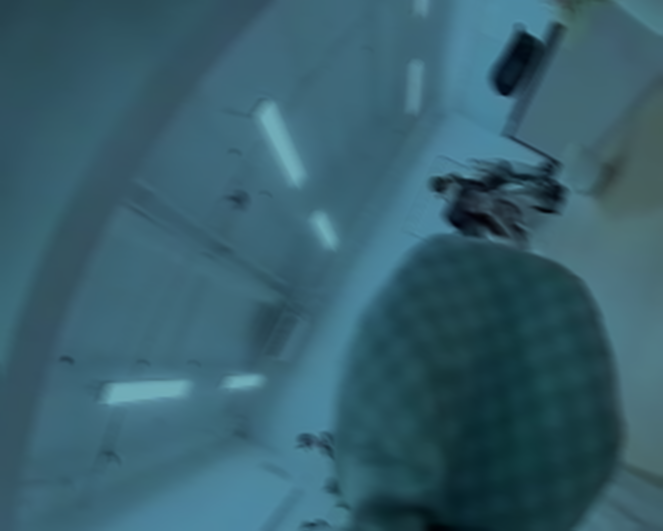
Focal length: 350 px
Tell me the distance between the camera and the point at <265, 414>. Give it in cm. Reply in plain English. Measured from the camera, the point at <265, 414> is 558 cm away.
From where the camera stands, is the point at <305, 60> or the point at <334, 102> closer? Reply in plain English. In the depth comparison of the point at <305, 60> and the point at <334, 102>, the closer one is the point at <305, 60>.
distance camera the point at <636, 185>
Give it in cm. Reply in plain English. In camera coordinates, the point at <636, 185> has a depth of 44 cm.
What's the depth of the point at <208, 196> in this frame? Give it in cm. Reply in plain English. Relative to the camera, the point at <208, 196> sits at a depth of 381 cm.
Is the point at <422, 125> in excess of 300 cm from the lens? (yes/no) Yes
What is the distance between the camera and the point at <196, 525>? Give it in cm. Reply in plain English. The range from the camera to the point at <196, 525> is 323 cm.
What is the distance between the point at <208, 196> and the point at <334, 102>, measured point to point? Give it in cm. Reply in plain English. Straight-line distance, the point at <208, 196> to the point at <334, 102>: 224 cm.
